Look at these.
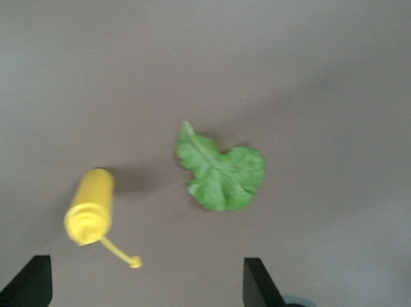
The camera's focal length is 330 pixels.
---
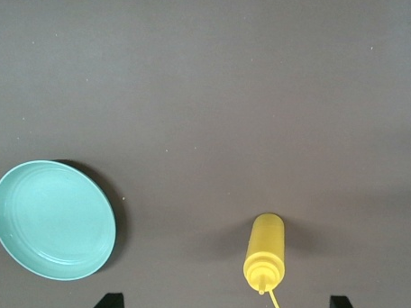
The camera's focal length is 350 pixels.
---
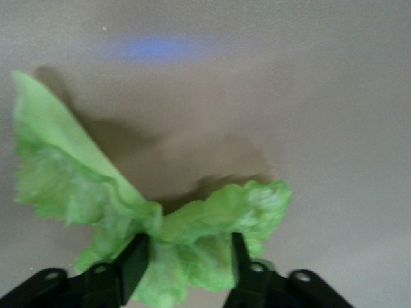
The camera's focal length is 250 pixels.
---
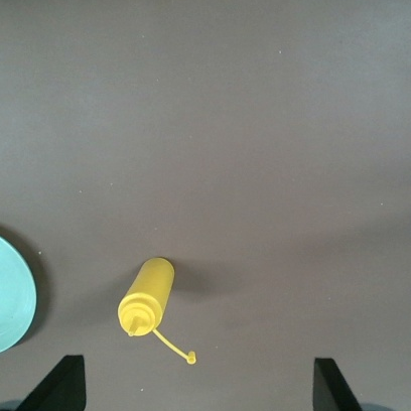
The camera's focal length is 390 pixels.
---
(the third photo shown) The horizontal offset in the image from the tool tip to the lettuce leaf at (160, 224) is 14 millimetres left.
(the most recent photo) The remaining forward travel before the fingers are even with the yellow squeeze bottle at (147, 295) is 252 millimetres.
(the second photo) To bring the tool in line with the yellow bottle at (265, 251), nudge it right.
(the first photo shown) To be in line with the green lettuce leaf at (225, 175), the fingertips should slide 98 millimetres right.
